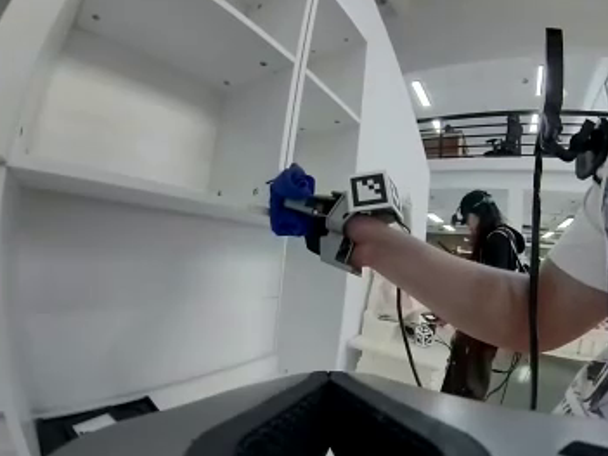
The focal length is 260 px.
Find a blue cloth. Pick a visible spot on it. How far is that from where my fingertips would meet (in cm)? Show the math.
Where the fingertips would meet: at (348, 365), depth ≈ 11.0 cm
Blue cloth: at (293, 184), depth ≈ 42.6 cm
Forward = object depth - fingertip depth = 42.6 - 11.0 = 31.6 cm
Right of the fingertips ≈ -7.0 cm
Down from the fingertips ≈ -15.4 cm
Straight-line distance = √(forward² + right² + down²) = √(31.6² + (-7.0)² + (-15.4)²) = 35.8 cm
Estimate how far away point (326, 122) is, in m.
0.721
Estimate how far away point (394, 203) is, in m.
0.383
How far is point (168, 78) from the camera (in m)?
0.473
